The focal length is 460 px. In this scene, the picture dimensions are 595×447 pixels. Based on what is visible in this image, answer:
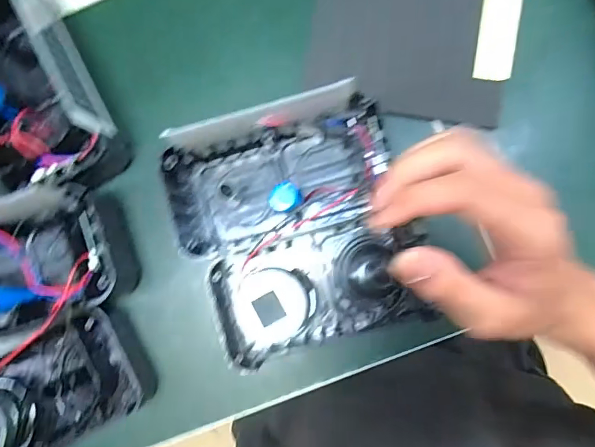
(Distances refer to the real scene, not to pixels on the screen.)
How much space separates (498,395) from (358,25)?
0.35 metres

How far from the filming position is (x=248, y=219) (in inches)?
15.76

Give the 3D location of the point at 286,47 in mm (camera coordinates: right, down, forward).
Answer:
(-10, -154, 400)

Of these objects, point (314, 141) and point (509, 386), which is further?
point (509, 386)

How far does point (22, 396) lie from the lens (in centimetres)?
39.4

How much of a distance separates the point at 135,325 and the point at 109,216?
9.9 centimetres

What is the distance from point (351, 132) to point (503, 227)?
20.2cm

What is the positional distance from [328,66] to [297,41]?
3.5 cm

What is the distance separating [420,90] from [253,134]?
0.15 meters

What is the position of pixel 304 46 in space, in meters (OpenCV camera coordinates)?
(0.006, -0.153, 0.395)

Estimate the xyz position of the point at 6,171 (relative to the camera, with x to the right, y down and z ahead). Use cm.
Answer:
(-23.4, -4.2, 37.2)

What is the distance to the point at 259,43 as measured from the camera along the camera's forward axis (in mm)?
408

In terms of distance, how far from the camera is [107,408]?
39.3cm

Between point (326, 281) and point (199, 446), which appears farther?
point (199, 446)

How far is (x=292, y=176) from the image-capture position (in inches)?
15.69

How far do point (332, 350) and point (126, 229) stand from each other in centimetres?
21.2

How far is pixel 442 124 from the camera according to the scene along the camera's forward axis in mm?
392

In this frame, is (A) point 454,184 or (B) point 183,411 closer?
(A) point 454,184

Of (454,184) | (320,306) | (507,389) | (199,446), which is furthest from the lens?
(199,446)

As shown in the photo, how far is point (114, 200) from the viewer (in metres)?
0.41

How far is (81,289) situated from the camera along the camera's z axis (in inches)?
14.14

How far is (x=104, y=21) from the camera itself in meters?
0.43

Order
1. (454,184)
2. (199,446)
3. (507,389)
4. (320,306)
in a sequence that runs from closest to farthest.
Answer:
(454,184) < (320,306) < (507,389) < (199,446)
